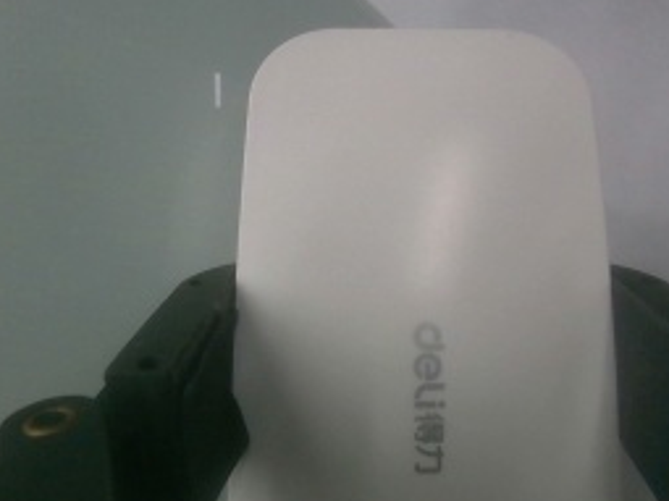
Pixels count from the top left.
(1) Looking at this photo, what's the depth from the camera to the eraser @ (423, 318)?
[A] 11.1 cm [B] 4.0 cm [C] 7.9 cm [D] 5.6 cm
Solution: [C] 7.9 cm
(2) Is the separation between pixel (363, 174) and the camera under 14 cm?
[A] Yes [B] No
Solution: [A] Yes
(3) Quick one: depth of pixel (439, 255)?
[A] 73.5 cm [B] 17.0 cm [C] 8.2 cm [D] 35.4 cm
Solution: [C] 8.2 cm
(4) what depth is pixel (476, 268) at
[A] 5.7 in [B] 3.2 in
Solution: [B] 3.2 in
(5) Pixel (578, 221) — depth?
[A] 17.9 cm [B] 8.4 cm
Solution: [B] 8.4 cm
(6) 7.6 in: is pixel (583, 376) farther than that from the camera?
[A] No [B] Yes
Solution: [A] No
